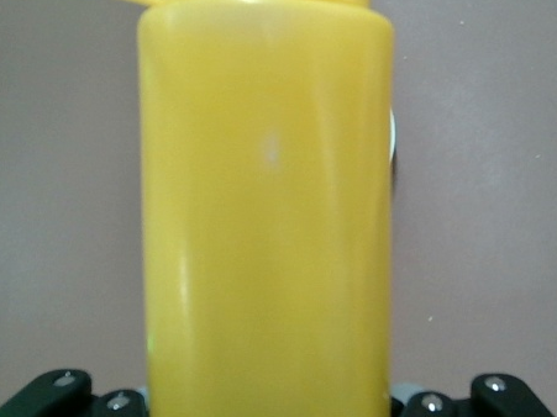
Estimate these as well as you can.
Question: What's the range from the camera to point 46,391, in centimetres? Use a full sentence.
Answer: From the viewpoint of this photo, point 46,391 is 10.5 centimetres away.

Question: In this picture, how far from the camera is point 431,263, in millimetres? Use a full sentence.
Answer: The estimated depth of point 431,263 from the camera is 355 millimetres.

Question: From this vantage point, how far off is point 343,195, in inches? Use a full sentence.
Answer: From where the picture was taken, point 343,195 is about 3.4 inches away.

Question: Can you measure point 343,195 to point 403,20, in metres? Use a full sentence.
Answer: The segment joining point 343,195 and point 403,20 has a length of 0.413 metres.

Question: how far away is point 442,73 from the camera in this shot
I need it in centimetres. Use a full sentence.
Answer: Point 442,73 is at a depth of 40.6 centimetres.

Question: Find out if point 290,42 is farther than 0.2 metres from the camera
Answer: no

